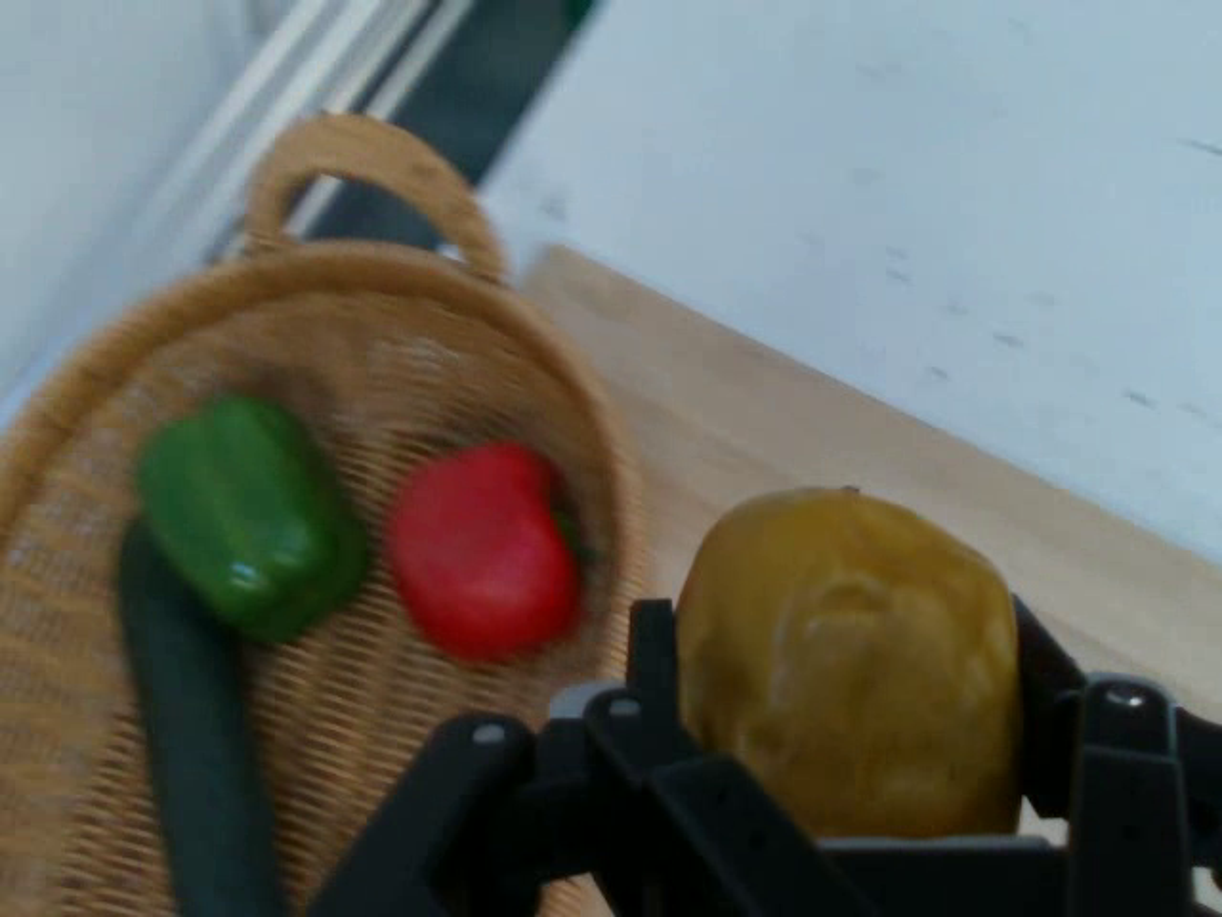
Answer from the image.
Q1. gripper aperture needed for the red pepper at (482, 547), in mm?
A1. 61 mm

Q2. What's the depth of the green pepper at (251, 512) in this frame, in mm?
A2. 434 mm

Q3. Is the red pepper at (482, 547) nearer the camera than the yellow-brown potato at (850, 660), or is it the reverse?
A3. the yellow-brown potato

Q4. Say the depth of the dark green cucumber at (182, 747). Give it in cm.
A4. 42.8 cm

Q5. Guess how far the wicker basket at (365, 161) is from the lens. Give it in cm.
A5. 41.3 cm

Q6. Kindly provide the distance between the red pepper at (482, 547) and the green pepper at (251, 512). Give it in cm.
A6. 10.1 cm

